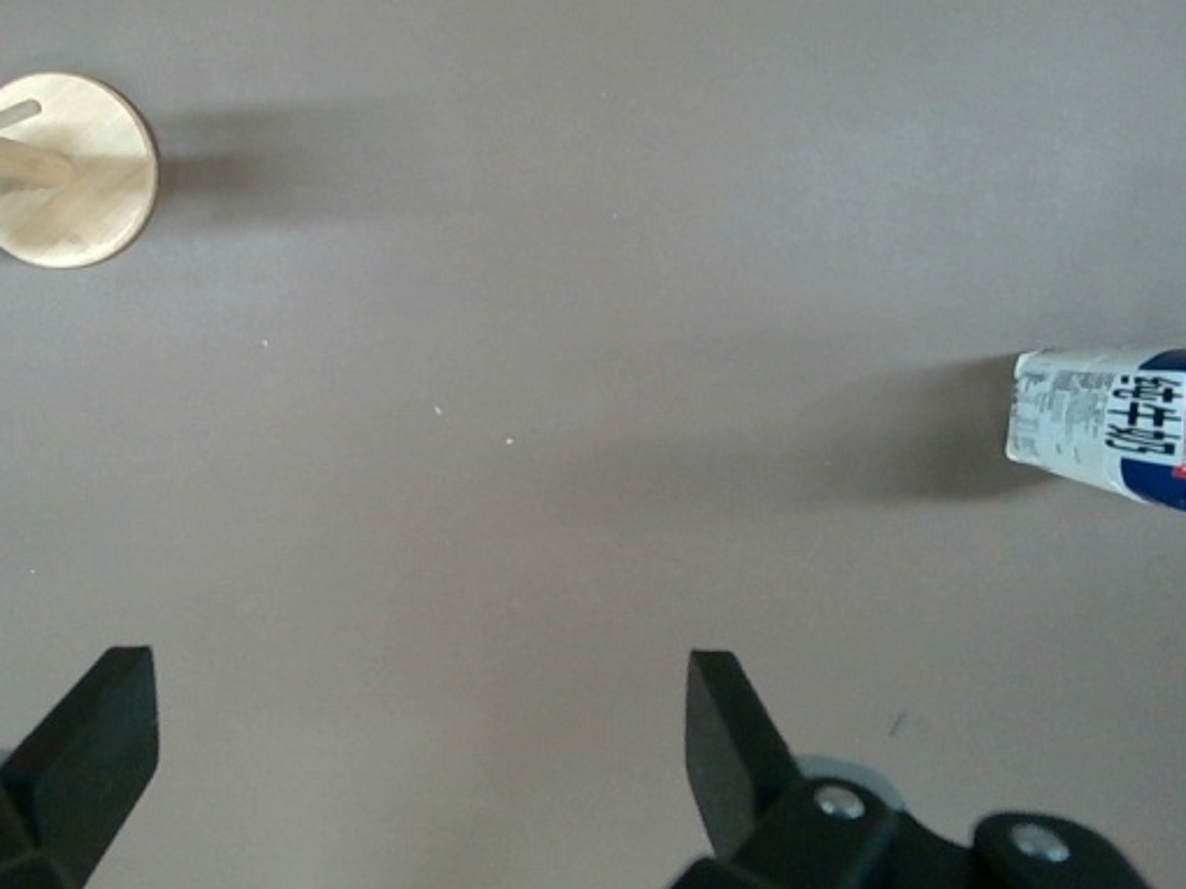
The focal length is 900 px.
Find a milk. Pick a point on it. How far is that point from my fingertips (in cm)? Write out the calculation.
Where the fingertips would meet: pixel (420, 704), depth ≈ 16.4 cm
Milk: pixel (1115, 427), depth ≈ 50.8 cm
Forward = object depth - fingertip depth = 50.8 - 16.4 = 34.4 cm
Right of the fingertips ≈ 37.3 cm
Down from the fingertips ≈ -2.6 cm
Straight-line distance = sqrt(forward^2 + right^2 + down^2) = sqrt(34.4^2 + 37.3^2 + (-2.6)^2) = 50.8 cm
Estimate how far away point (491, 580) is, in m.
0.624
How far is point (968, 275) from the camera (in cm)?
60.1
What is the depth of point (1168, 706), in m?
0.632
